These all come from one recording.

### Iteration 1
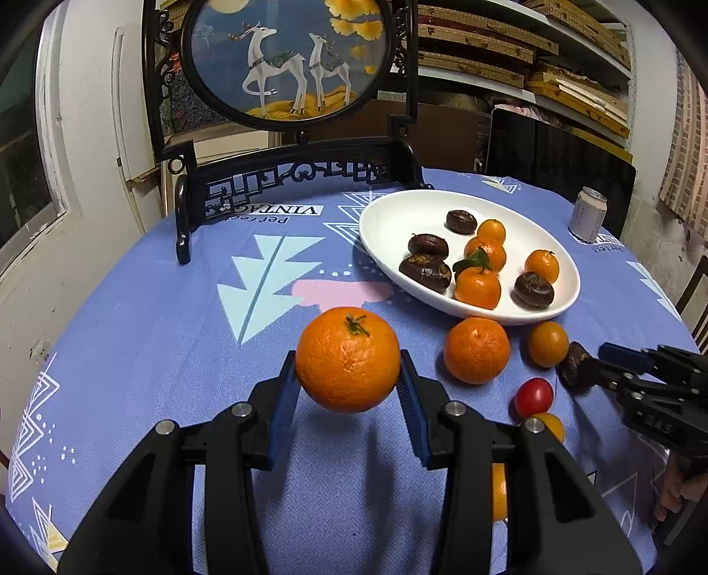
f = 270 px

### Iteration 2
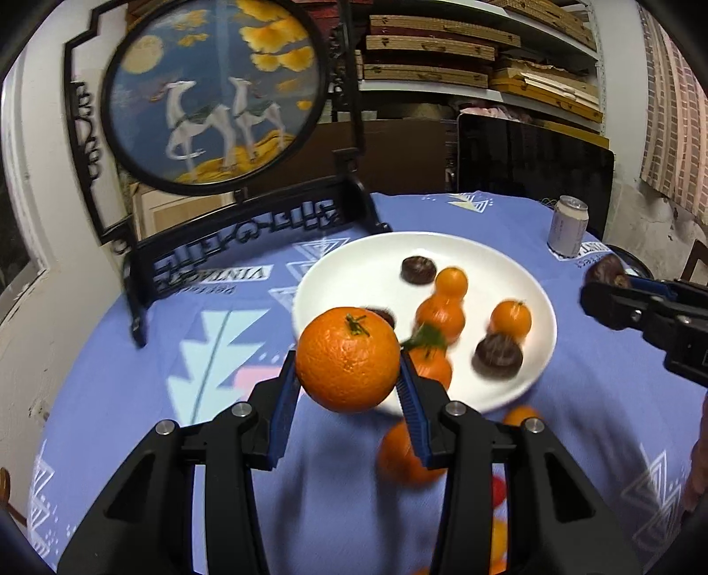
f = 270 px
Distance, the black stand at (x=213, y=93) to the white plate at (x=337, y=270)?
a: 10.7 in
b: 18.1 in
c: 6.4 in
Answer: a
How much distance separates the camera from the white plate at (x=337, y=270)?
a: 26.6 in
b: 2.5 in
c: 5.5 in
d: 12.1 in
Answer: d
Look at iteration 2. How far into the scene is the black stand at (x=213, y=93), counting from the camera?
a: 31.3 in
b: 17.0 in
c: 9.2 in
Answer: c
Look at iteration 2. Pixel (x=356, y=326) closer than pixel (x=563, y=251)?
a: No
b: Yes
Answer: b
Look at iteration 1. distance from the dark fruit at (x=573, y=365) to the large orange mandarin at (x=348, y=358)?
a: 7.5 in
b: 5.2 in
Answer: a
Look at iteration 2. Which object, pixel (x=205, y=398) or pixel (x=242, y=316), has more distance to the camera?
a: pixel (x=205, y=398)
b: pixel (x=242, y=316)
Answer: b
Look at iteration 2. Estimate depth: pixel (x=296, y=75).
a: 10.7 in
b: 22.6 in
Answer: a
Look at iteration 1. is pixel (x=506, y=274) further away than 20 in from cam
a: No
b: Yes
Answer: a
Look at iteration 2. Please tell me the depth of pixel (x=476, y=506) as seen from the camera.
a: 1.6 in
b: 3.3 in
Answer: a
